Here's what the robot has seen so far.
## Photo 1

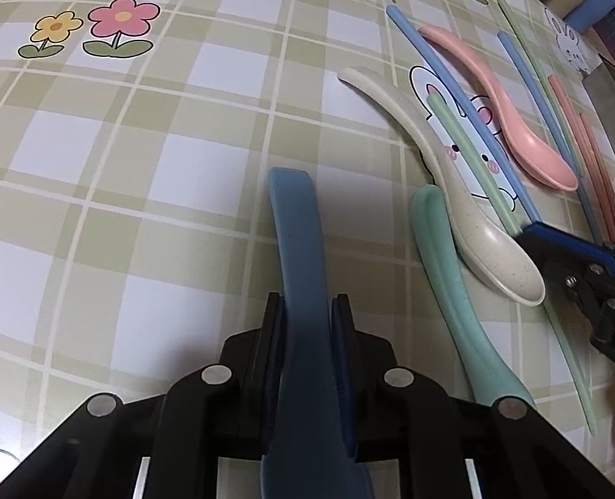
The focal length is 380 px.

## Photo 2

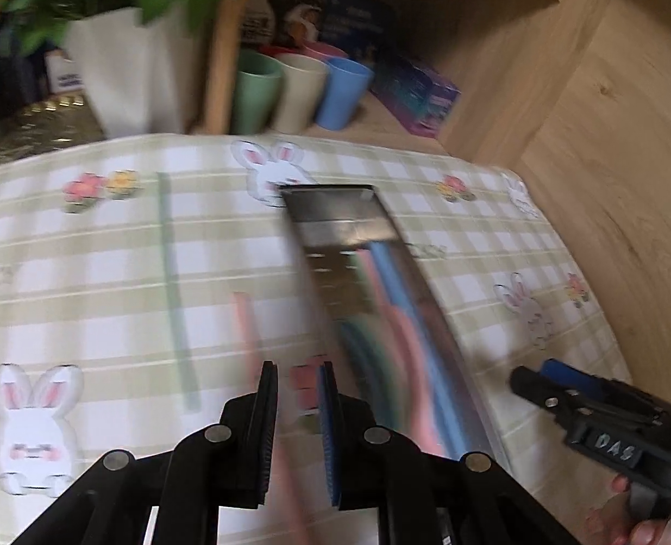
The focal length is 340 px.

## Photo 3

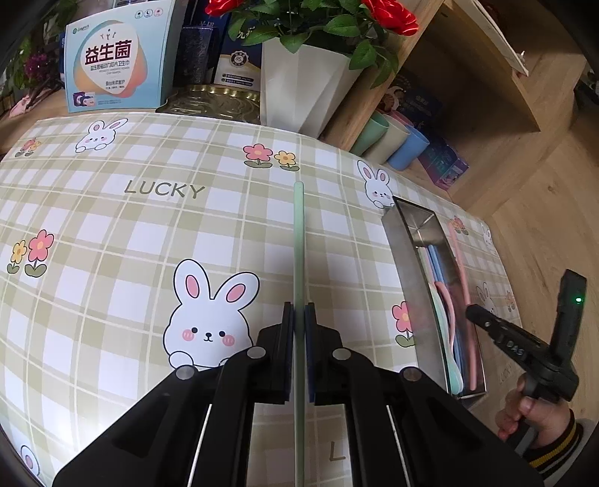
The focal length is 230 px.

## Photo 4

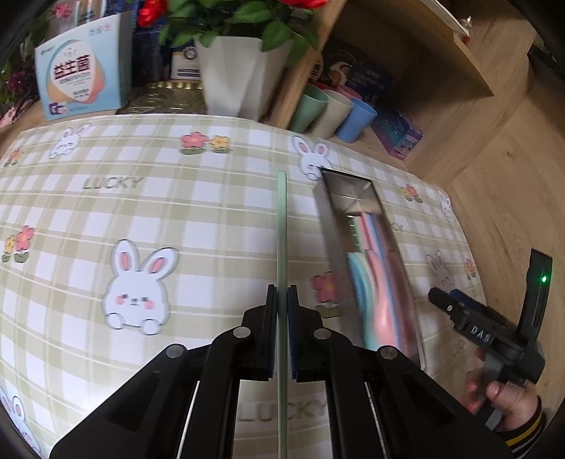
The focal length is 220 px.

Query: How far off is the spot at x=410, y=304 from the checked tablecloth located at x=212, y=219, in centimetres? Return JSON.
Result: {"value_cm": 25.3}
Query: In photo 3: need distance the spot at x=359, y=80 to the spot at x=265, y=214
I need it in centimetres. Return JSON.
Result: {"value_cm": 28.8}
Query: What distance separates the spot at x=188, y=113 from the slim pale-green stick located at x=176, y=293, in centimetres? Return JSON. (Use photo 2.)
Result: {"value_cm": 25.7}
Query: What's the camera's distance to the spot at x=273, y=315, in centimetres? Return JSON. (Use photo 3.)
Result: {"value_cm": 18.6}
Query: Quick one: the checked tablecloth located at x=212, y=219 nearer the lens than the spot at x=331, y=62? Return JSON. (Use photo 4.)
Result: {"value": true}
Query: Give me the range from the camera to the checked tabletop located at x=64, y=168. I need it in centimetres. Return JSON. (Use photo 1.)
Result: {"value_cm": 12.6}
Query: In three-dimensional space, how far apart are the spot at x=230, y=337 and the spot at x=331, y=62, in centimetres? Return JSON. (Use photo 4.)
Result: {"value_cm": 58.5}
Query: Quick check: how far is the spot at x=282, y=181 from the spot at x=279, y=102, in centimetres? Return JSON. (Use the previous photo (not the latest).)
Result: {"value_cm": 15.2}
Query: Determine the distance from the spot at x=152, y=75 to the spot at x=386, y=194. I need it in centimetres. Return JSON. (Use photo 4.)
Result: {"value_cm": 63.5}
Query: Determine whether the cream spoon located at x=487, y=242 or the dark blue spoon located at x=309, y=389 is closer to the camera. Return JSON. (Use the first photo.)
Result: {"value": "dark blue spoon"}
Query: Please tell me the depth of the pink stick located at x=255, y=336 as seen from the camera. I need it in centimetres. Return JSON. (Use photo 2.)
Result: {"value_cm": 22.4}
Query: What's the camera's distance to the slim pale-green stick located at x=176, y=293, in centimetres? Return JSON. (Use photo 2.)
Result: {"value_cm": 22.2}
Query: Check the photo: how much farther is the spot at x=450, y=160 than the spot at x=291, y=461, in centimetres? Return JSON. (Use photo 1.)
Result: {"value_cm": 6.7}
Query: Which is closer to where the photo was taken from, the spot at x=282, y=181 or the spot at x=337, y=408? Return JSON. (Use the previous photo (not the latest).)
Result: {"value": "spot at x=337, y=408"}
